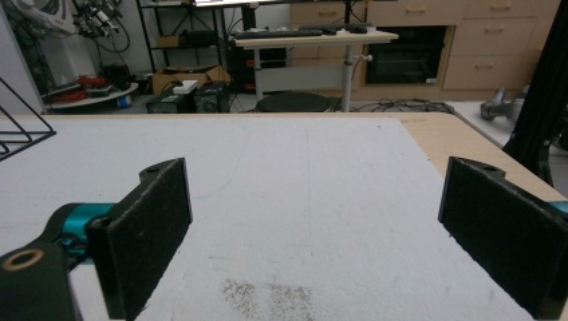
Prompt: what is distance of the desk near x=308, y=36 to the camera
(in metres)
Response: 1.459 m

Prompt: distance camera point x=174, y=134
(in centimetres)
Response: 37.5 cm

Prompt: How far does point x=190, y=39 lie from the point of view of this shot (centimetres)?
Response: 283.8 cm

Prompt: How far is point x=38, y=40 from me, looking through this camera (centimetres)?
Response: 235.6 cm

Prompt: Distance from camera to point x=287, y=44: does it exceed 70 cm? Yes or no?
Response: yes

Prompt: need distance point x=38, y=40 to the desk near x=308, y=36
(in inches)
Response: 92.0 in

